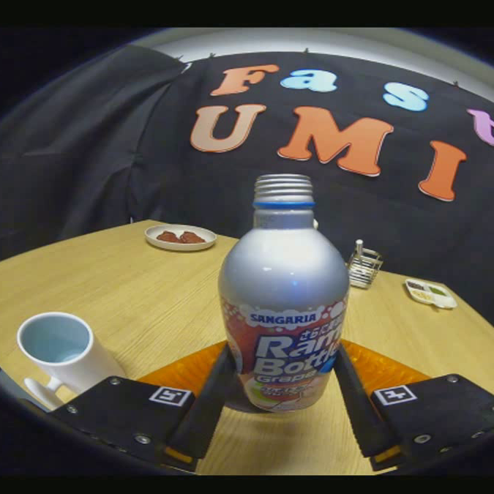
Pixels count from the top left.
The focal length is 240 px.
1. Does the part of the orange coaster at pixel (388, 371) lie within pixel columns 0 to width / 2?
No.
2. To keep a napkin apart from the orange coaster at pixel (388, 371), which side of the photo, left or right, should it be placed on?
Left.
